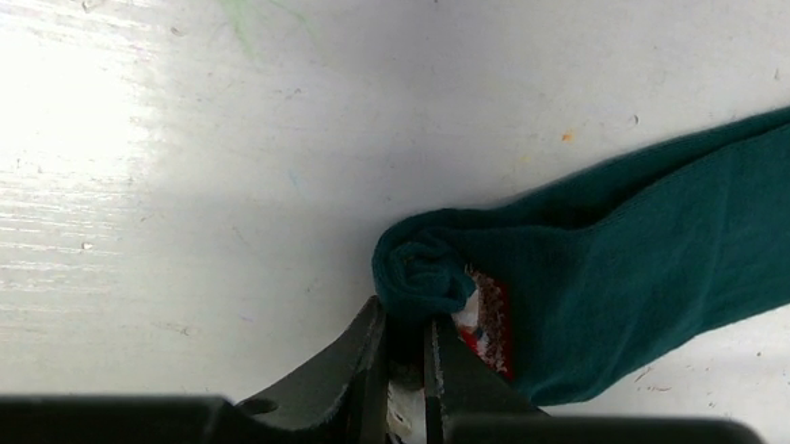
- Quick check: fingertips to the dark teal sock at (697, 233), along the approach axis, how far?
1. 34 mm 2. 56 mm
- 1
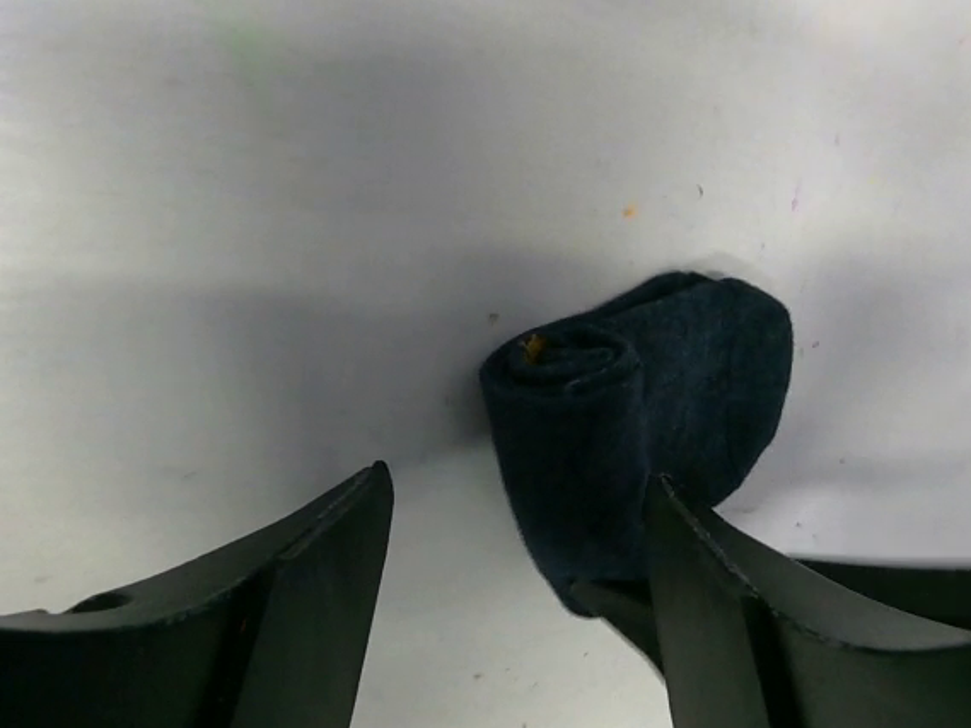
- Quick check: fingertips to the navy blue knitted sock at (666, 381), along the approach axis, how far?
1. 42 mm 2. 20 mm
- 1
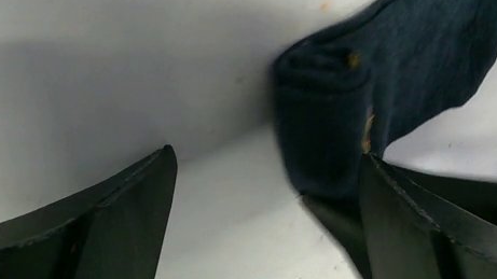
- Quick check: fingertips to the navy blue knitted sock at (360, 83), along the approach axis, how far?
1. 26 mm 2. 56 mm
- 1
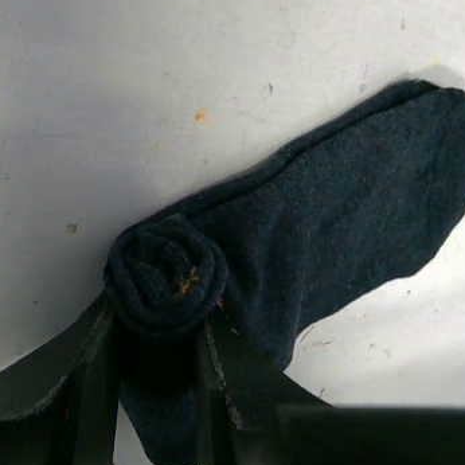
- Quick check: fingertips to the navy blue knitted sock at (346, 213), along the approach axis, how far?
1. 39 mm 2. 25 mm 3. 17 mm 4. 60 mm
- 1
